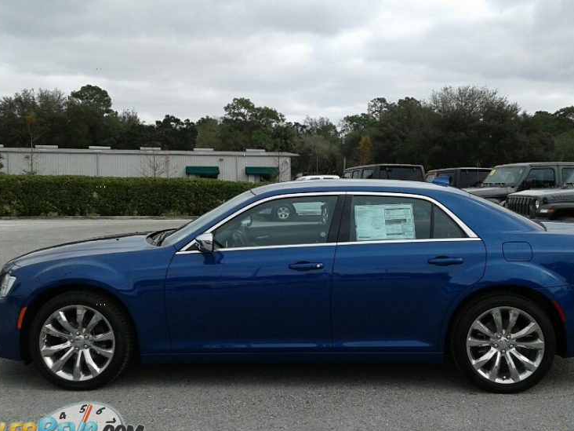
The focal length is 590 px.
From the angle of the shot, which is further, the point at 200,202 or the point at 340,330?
the point at 200,202

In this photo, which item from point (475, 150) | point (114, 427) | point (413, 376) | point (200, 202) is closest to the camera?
point (114, 427)

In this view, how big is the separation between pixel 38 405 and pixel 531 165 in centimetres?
1478

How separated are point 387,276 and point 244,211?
47.5 inches

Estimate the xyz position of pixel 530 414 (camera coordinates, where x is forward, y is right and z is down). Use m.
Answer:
(3.96, 1.63, 1.34)

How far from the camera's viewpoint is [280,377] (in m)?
4.80

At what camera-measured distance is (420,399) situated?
14.0 feet

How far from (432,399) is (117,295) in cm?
240

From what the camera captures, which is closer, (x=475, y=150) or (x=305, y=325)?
(x=305, y=325)

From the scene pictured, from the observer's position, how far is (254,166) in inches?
2366

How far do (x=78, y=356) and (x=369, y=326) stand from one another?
215 centimetres

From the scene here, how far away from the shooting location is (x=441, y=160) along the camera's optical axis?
196 feet

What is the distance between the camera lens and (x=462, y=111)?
58.2 m

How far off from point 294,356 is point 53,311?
180cm

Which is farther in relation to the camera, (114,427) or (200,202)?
(200,202)

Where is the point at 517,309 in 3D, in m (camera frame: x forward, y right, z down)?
(4.29, 1.68, 0.69)

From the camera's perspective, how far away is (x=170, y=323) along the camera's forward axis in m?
4.43

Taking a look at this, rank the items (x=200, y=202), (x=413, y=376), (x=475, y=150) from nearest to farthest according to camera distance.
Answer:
(x=413, y=376) → (x=200, y=202) → (x=475, y=150)

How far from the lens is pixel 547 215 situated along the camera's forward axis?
10.6m

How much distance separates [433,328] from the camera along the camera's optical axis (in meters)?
4.33

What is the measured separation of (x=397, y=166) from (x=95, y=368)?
16.7m

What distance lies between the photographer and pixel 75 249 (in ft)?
16.0

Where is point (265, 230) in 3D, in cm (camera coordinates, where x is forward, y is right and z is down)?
(459, -16, 11)
